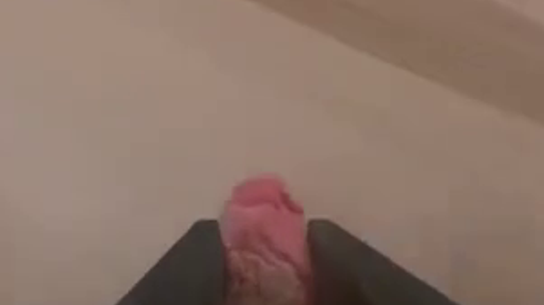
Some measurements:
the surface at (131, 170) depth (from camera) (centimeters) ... 13.6
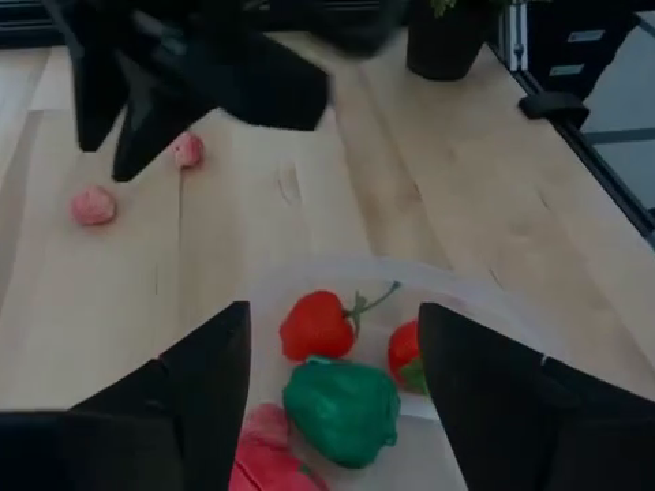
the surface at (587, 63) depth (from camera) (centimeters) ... 62.6
